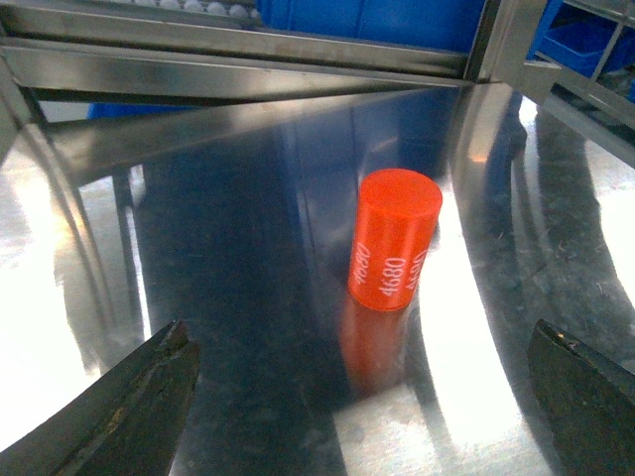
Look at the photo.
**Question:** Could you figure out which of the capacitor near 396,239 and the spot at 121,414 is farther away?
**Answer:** the capacitor near 396,239

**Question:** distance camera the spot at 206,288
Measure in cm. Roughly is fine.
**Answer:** 29 cm

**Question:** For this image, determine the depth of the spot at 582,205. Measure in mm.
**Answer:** 388 mm

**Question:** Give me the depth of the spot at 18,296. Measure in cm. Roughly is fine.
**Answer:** 27 cm

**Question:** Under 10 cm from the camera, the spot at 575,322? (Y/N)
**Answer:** N

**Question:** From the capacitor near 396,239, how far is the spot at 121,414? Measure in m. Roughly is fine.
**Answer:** 0.18 m

